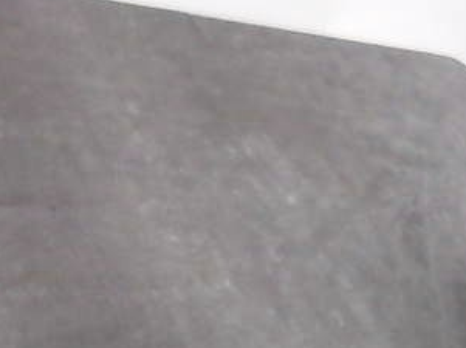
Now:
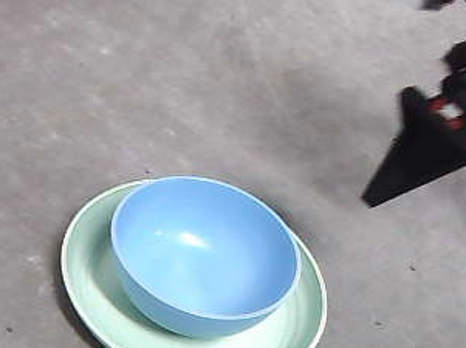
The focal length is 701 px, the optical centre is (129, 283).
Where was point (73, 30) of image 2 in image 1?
[265, 164]
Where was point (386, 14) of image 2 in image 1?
out of view
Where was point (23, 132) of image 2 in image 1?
[199, 269]
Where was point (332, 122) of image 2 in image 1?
out of view
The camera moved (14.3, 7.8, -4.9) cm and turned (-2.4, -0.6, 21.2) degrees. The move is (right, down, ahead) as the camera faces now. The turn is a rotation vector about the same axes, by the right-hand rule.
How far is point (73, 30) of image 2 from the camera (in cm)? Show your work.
In image 1: (265, 164)
Lens distortion: small
Without the rotation = (265, 164) rotated by (2.4, 0.6, -21.2) degrees = (215, 91)
Shift in x = 215 - 73 = 142 px
Pixels from centre = 215 - 129 = 86 px
Depth = (focal length * move right - pixels from centre * move ahead) / shift = (701 * 14.3 - 86 * (-4.9)) / 142 = (10024.3 - (-421.4)) / 142 = 10445.7 / 142 = 73.6 cm
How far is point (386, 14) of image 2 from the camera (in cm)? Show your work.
In image 1: out of view, so can't triangulate
Depth: about 89.7 cm
